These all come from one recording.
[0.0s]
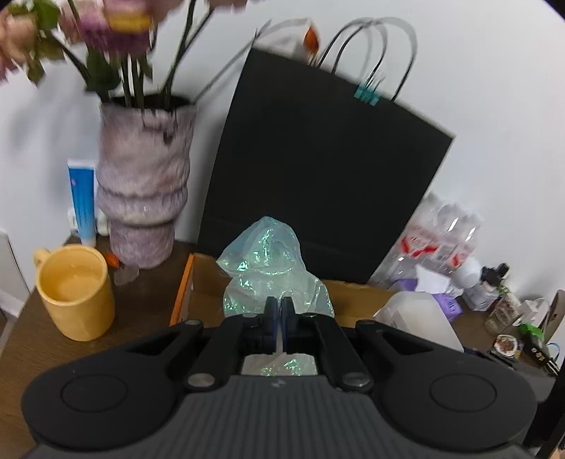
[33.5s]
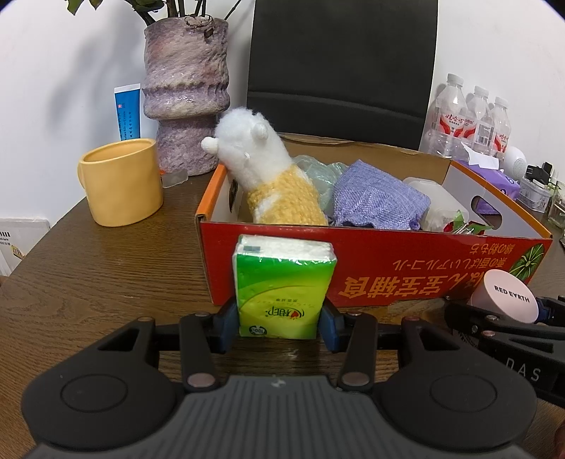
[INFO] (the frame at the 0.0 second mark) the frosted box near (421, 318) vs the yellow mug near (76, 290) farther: the yellow mug
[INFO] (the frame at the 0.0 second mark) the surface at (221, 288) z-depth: 36 centimeters
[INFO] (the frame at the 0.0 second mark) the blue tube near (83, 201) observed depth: 31 centimeters
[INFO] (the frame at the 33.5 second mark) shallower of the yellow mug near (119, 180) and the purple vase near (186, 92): the yellow mug
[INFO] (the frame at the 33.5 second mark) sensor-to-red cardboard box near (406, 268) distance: 16 centimeters
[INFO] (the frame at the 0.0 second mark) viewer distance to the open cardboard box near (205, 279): 35 centimeters
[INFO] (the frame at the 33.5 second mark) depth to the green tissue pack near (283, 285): 13 centimeters
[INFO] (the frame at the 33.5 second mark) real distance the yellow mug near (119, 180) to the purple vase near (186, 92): 16 centimeters
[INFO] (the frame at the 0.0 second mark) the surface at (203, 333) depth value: 9 centimeters
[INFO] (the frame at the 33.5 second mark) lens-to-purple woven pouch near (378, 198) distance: 22 centimeters
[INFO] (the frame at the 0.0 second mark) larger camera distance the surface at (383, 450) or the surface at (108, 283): the surface at (108, 283)
